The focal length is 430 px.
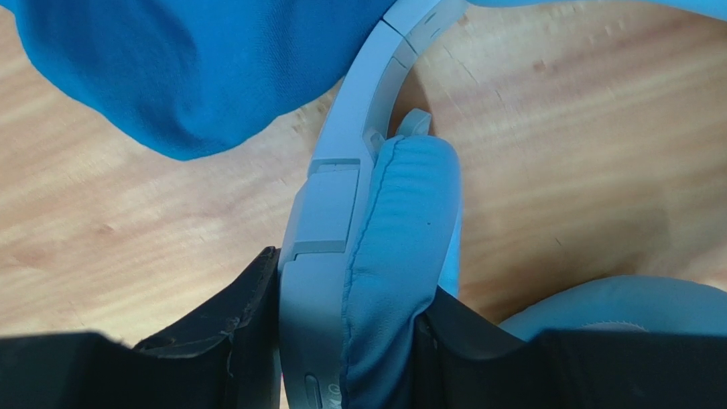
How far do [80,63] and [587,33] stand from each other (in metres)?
0.171

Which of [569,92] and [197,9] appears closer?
[197,9]

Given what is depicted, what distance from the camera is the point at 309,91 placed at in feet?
0.513

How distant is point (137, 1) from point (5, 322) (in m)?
0.217

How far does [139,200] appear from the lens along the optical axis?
19.2 centimetres

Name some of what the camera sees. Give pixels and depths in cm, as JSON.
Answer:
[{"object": "light-blue headphones", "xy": [391, 234], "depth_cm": 10.8}]

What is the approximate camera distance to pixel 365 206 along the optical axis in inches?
4.45

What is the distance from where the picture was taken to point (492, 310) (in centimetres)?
21.7

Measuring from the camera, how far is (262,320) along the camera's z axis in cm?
10.4

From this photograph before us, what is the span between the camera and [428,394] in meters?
0.093

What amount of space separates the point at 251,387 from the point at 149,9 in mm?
125

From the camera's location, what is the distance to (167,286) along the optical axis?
8.64 inches

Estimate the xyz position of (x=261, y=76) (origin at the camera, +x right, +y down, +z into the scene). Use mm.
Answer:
(-35, -44, 148)

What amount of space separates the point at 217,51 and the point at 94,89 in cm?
4.5

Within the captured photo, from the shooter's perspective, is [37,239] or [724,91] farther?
[37,239]

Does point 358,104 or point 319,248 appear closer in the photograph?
point 319,248

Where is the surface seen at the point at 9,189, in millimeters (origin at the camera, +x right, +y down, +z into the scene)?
(-166, -7, 193)

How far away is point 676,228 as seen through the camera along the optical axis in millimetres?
189
